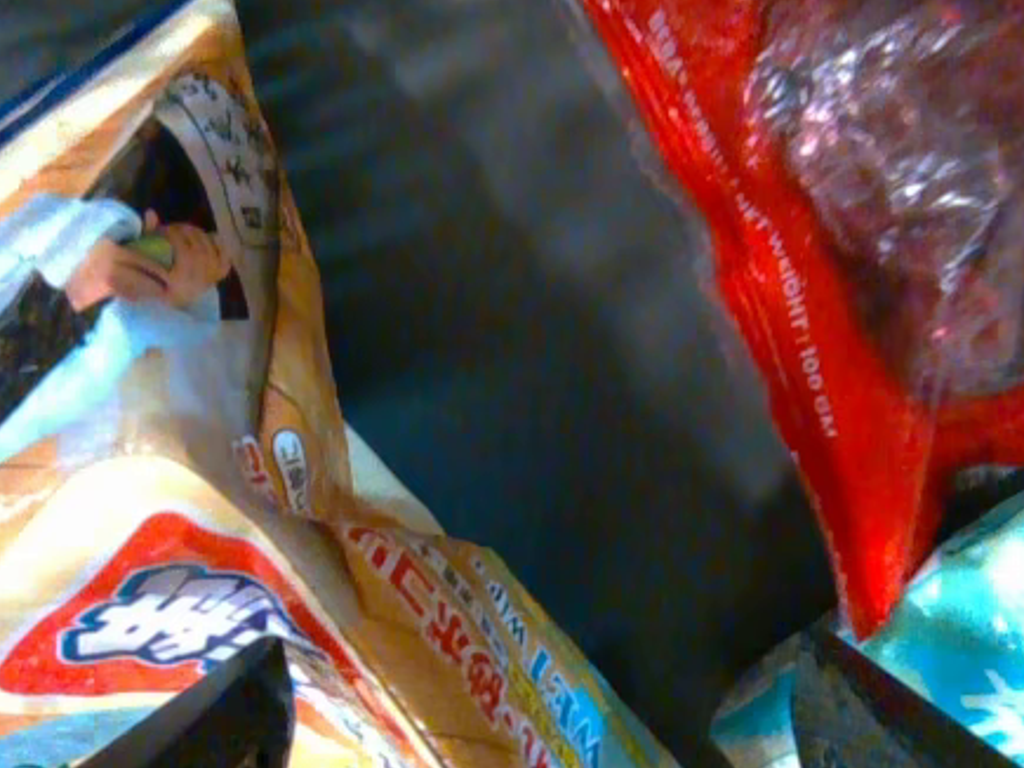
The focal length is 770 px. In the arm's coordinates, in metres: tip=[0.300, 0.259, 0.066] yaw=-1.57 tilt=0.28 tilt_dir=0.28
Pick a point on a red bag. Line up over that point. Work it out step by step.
Red bag: at (909, 404)
Going straight down, the gripper lands at: (562, 549)
Error right in the image ≈ 0.045 m
Error up in the image ≈ 0.033 m
Image right, in the arm's axes = (cos(yaw), sin(yaw)) = (cos(-1.57), sin(-1.57)) = (0.001, -1.000)
Image up, in the arm's axes = (-sin(yaw), cos(yaw)) = (1.000, 0.001)
Move = error right * image right + error up * image up = 0.045 * (0.001, -1.000) + 0.033 * (1.000, 0.001) = (0.033, -0.045) m
New position = tip + move = (0.300, 0.259) + (0.033, -0.045) = (0.333, 0.214) m
Length of the move = sqrt(0.033^2 + (-0.045)^2) = 0.056 m
Lined up to begin with (within 0.02 m)? 0.056 >= 0.02, so no
